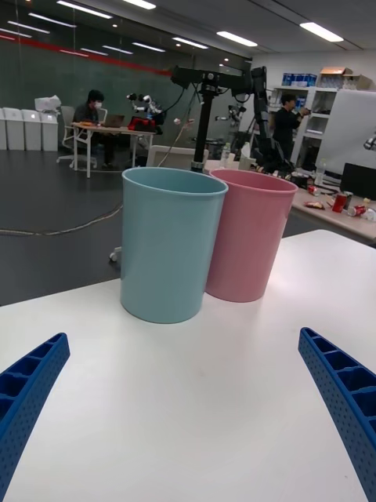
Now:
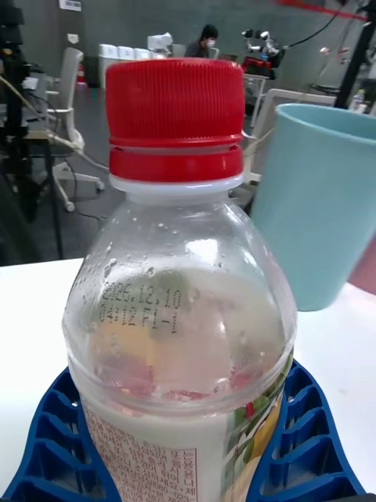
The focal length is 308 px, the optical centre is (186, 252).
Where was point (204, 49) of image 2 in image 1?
[93, 110]
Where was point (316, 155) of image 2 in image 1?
[149, 206]
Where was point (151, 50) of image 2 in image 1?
[40, 111]
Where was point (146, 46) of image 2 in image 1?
[34, 108]
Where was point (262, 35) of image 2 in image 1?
[144, 98]
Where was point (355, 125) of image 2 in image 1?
[186, 180]
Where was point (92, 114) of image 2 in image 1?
out of view
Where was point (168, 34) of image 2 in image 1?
[55, 97]
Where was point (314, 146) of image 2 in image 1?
[146, 200]
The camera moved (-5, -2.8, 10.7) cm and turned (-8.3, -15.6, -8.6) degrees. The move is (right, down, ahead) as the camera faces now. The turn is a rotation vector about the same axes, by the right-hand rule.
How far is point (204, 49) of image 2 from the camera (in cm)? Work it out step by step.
Match in image 1: (93, 110)
Lens distortion: small
Without the rotation = (93, 110) rotated by (8.3, 15.6, 8.6) degrees = (202, 51)
Shift in x = 202 − 204 = -2 px, too small to triangulate
Estimated depth ≈ 456.1 cm
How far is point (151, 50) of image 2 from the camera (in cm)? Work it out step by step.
Match in image 1: (40, 111)
Lens distortion: small
Without the rotation = (40, 111) rotated by (8.3, 15.6, 8.6) degrees = (151, 52)
Shift in y = 52 − 50 = 2 px, too small to triangulate
Estimated depth ≈ 577.5 cm
